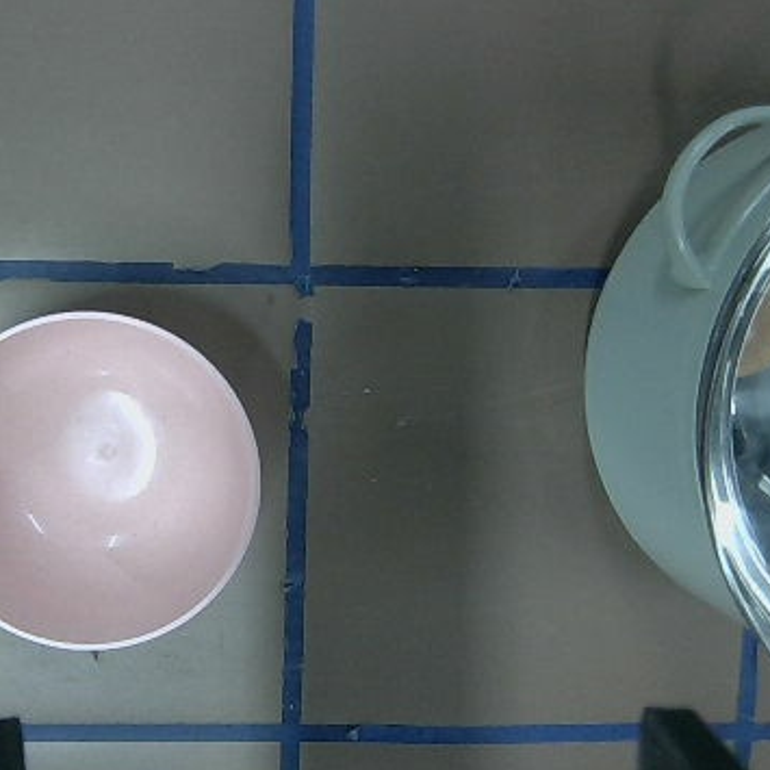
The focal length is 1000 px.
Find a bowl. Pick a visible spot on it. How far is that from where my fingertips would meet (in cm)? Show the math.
Where the fingertips would meet: at (324, 741), depth ~ 16.0 cm
Bowl: at (90, 458), depth ~ 49.1 cm
Forward = object depth - fingertip depth = 49.1 - 16.0 = 33.1 cm
Right of the fingertips ~ -9.0 cm
Down from the fingertips ~ -1.8 cm
Straight-line distance = sqrt(forward**2 + right**2 + down**2) = sqrt(33.1**2 + (-9.0)**2 + (-1.8)**2) = 34.3 cm
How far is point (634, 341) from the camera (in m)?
0.430
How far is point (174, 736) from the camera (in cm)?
52.0
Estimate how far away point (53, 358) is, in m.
0.468
